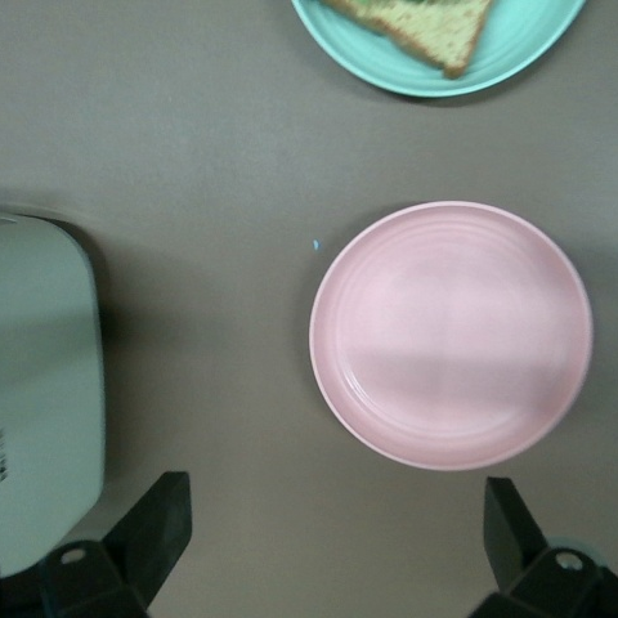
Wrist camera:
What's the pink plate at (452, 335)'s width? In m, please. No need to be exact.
Approx. 0.20 m

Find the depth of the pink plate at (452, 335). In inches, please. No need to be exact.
Approx. 15 in

